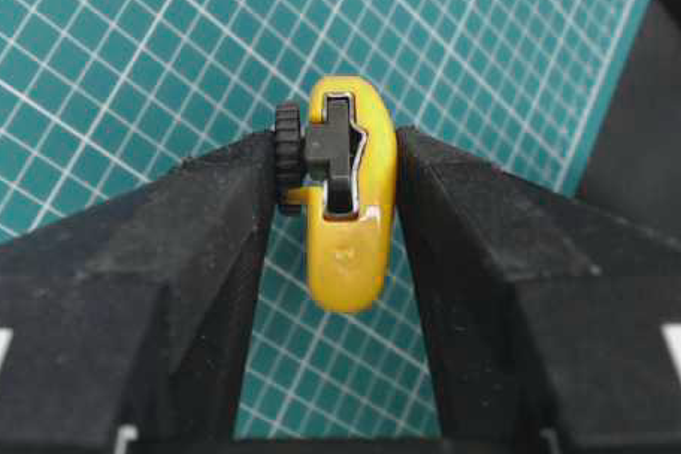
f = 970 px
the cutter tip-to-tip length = 1.4 in.
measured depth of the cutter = 5.4 in.
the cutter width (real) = 0.6 in.
